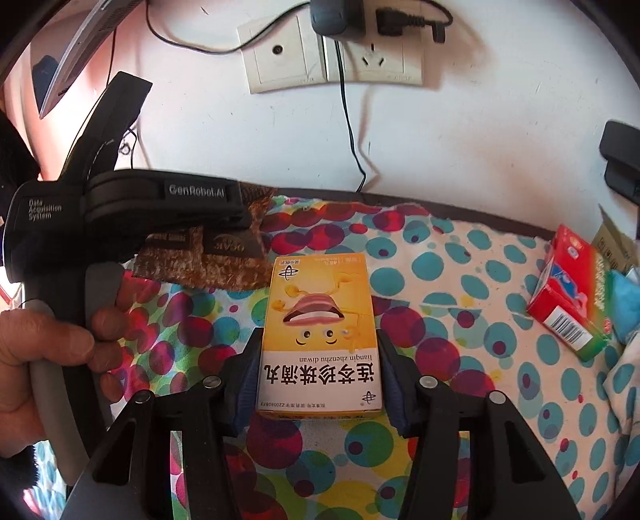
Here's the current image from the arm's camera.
delta depth the spot at pixel [168, 373] vs the spot at pixel [358, 476]? Report lengths in cm. Answer: 4.8 cm.
delta depth the spot at pixel [305, 437] vs the spot at pixel [477, 452]? Report lengths in cm. Answer: 6.1 cm.
delta depth the spot at pixel [458, 299] vs the spot at pixel [301, 385]? Report lengths in cm. Answer: 6.5 cm.
is the spot at pixel [280, 161] further away than 64 cm from cam
Write 1 for yes and 0 for no. Answer: 0
Tell me how far it is between the spot at pixel [301, 385] and the spot at pixel [305, 437]. Report lengths in cm. Answer: 4.9 cm.
Estimate the true distance between the spot at pixel [477, 452] and the spot at pixel [168, 373]. Report lengths in cm. Answer: 18.4 cm.
